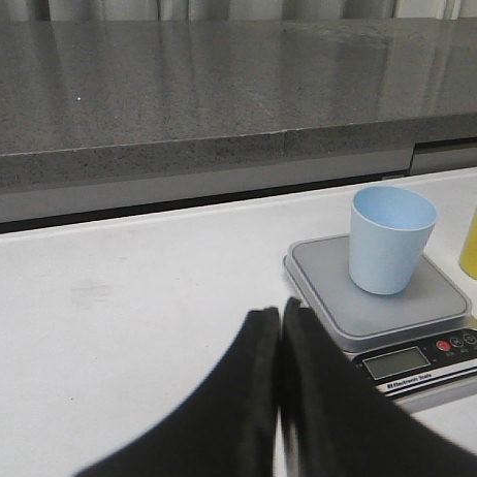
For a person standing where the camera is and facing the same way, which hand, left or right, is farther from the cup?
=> left
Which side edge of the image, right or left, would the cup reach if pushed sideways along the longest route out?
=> left
